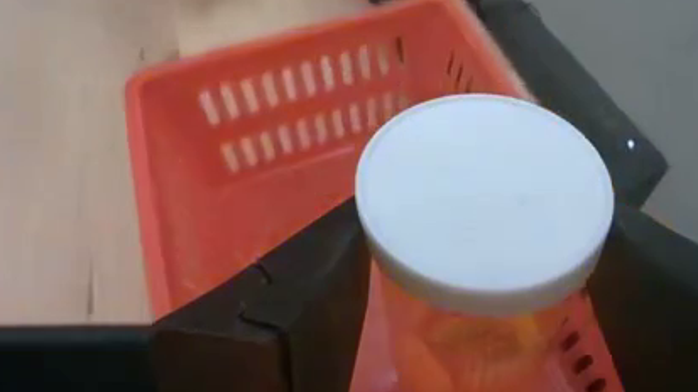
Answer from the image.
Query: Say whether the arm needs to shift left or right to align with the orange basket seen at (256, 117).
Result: left
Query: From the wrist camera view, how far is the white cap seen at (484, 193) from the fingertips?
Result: 2.1 cm
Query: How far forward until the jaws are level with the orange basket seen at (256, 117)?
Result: 8.5 cm
